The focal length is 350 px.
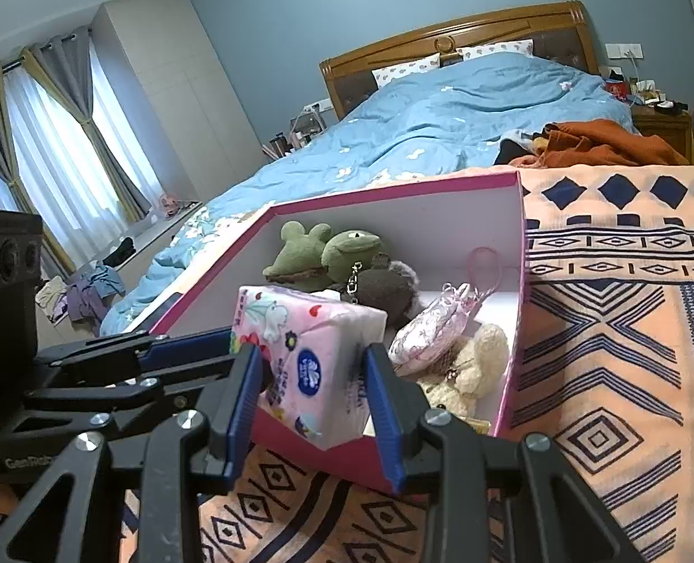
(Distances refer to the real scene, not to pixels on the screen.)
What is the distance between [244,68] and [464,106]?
6.771 feet

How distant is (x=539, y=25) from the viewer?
1264mm

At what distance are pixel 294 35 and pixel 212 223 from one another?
181.5 cm

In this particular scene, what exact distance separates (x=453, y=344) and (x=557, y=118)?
981 mm

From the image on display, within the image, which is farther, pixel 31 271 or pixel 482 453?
pixel 31 271

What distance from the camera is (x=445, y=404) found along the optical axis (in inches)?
8.29

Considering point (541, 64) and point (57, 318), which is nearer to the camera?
point (541, 64)

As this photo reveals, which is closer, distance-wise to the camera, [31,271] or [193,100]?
[31,271]

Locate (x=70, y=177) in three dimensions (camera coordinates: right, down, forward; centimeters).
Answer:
(-200.9, -75.7, 184.8)

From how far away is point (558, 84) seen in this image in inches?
44.84

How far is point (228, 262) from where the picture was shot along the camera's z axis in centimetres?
35.9

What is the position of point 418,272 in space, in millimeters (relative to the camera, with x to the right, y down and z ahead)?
(79, -9, 374)

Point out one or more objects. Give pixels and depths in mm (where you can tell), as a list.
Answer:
- box [516,228]
- pack [312,352]: 118 mm
- peach patterned blanket [632,335]
- floral pouch [435,323]: 241 mm

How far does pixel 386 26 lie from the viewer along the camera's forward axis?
1.748 metres

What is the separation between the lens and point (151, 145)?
227.2 cm

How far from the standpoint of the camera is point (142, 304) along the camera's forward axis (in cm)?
98.1

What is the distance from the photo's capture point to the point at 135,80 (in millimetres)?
1880

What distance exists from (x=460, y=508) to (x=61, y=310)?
238.3cm
